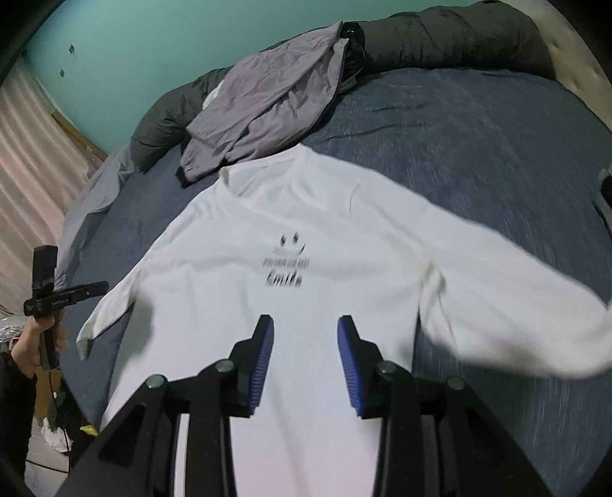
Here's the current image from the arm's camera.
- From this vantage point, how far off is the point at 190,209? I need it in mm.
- 446 mm
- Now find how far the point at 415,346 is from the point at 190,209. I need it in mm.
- 466 mm
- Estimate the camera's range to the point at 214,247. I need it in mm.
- 360 mm
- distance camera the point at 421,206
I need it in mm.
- 250 mm
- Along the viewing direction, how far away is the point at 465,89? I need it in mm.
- 343 mm
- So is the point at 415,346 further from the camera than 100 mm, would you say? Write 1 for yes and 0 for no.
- 1
